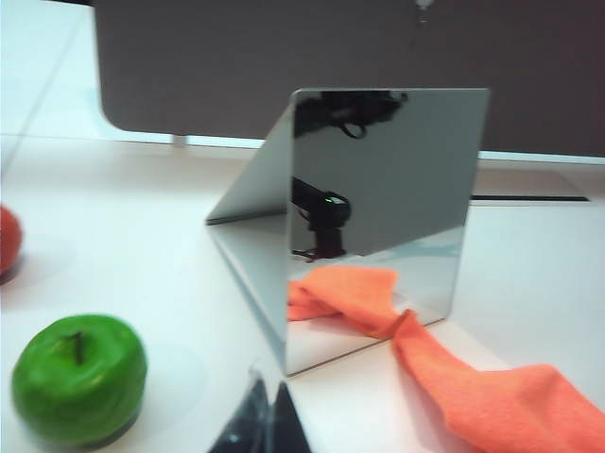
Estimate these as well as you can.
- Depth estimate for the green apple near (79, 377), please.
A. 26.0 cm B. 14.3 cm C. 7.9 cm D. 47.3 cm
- A. 26.0 cm
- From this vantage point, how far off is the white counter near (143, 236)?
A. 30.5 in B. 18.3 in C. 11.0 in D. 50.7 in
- B. 18.3 in
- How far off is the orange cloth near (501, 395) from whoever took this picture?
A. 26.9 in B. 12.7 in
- B. 12.7 in
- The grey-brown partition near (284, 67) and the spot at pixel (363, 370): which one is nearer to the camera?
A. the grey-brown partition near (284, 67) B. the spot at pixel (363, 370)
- B. the spot at pixel (363, 370)
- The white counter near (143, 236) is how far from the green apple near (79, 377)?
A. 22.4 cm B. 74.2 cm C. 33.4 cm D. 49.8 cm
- A. 22.4 cm
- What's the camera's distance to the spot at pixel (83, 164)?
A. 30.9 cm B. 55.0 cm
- B. 55.0 cm
